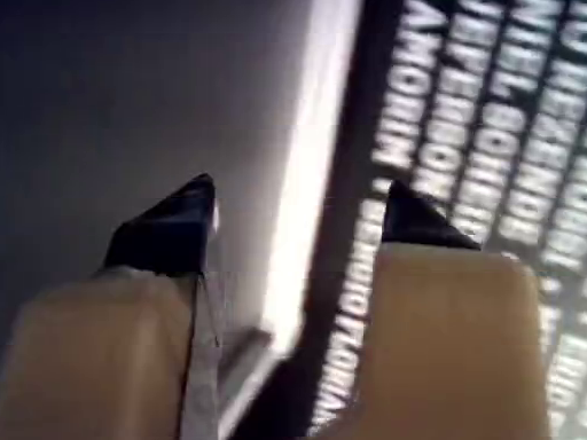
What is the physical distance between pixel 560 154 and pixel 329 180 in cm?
21.4

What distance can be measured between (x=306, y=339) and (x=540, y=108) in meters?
0.35

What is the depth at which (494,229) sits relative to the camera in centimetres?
55.6

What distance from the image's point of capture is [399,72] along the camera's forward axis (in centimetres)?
54.7

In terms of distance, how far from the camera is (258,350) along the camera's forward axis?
1.881 feet

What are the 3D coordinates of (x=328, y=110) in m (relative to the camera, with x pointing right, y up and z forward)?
(0.030, 0.092, 0.510)

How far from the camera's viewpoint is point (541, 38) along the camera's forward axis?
496mm

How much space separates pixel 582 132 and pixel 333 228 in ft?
0.82

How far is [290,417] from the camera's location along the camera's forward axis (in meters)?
0.72

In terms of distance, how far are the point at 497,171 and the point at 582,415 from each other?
10.27 inches

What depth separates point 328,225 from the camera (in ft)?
2.04

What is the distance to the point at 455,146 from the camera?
547mm

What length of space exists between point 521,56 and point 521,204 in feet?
0.42

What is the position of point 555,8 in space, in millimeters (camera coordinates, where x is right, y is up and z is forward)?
(211, 171, 486)

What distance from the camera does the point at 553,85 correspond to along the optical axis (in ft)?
1.65

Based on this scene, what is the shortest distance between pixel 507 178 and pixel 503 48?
11.2cm

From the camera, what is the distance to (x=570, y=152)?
0.51 metres

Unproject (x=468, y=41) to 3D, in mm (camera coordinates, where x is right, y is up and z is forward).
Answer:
(150, 153, 518)
